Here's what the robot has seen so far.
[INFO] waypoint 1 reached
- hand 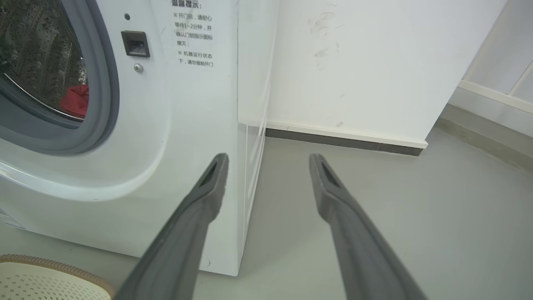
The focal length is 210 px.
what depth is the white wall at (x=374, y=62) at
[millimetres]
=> 704 millimetres.
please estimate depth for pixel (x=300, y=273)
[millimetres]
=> 489 millimetres.
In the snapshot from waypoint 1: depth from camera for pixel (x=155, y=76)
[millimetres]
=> 201 millimetres.
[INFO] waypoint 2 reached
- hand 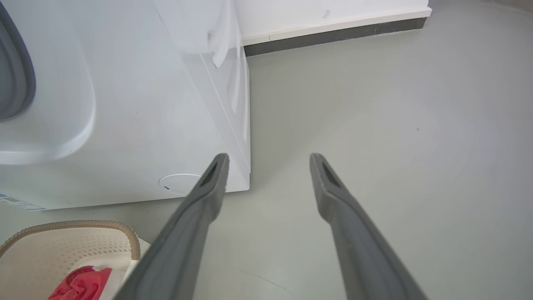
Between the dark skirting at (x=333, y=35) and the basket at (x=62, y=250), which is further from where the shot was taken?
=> The dark skirting.
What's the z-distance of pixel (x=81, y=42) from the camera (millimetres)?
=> 170 millimetres.
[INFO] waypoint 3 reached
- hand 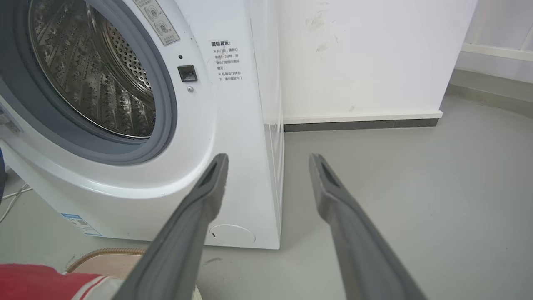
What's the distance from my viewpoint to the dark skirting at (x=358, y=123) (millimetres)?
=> 940 millimetres.
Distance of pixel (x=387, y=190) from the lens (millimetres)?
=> 674 millimetres.
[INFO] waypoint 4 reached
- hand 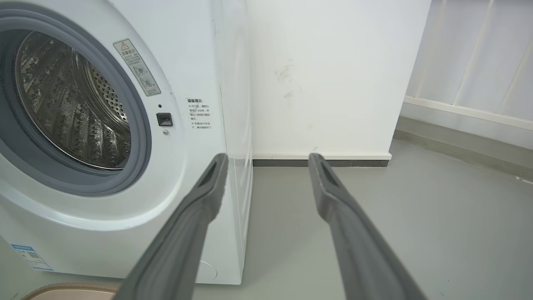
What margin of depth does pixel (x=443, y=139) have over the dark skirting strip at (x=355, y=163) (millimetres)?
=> 177 millimetres.
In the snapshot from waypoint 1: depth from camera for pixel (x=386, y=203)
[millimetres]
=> 678 millimetres.
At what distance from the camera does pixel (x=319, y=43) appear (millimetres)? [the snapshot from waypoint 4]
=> 803 millimetres.
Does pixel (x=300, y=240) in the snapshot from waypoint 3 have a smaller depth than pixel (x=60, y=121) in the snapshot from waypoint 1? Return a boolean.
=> False
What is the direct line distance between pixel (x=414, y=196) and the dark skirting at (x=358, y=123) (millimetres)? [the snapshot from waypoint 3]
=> 404 millimetres.
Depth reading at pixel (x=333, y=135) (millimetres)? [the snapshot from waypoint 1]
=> 873 millimetres.
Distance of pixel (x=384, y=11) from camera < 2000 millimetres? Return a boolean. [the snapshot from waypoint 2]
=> True
